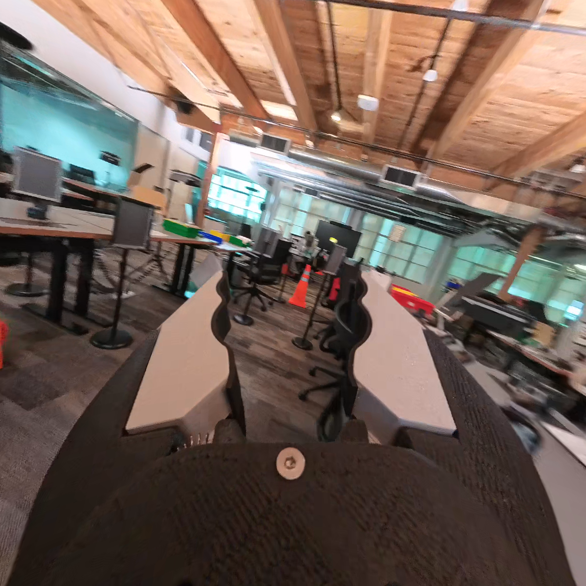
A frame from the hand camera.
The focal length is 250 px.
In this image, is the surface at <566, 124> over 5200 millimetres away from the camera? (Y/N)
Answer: N
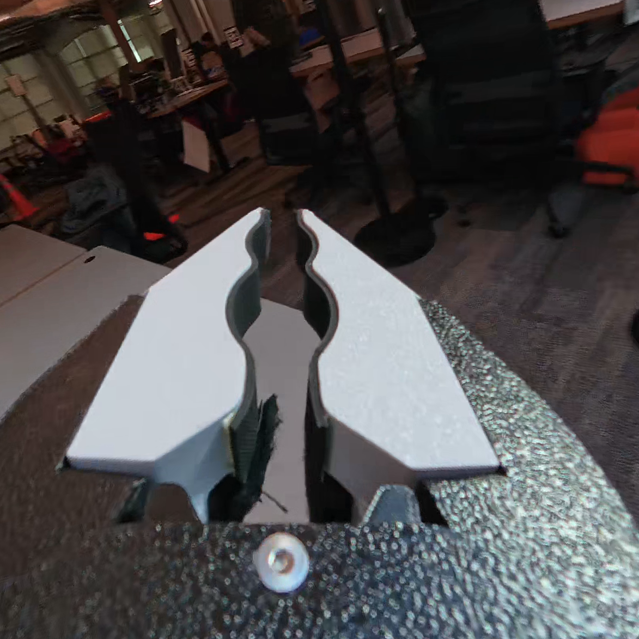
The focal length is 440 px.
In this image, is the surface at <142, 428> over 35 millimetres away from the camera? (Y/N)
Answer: Y
